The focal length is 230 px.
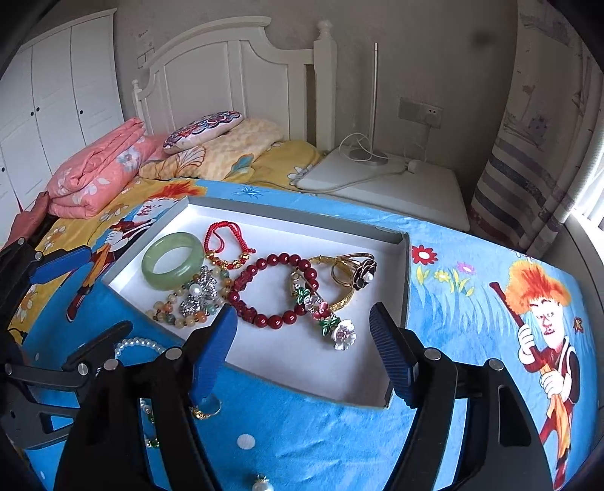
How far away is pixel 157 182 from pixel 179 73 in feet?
2.498

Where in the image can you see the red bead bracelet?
(276,289)

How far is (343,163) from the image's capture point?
762 mm

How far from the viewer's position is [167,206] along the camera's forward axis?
13.30 inches

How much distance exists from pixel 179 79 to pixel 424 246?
1.479 metres

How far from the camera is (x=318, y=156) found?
865 millimetres

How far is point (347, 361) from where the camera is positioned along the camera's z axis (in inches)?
6.27

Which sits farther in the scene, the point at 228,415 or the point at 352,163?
the point at 352,163

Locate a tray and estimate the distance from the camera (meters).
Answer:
[408,280], 0.176 meters

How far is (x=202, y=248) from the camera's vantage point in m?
0.236

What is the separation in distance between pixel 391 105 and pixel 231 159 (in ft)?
2.095

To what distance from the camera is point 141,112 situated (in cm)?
122.5

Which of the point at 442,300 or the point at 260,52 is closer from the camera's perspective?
the point at 442,300

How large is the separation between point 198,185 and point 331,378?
0.375m

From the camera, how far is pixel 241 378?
0.153 m

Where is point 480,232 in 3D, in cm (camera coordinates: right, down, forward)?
(52.1, -5.0, 54.2)

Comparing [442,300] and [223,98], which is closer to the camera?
[442,300]

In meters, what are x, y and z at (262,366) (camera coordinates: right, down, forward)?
(-0.031, 0.088, 0.159)

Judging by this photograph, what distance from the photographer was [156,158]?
88.8 cm

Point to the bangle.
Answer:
[172,260]
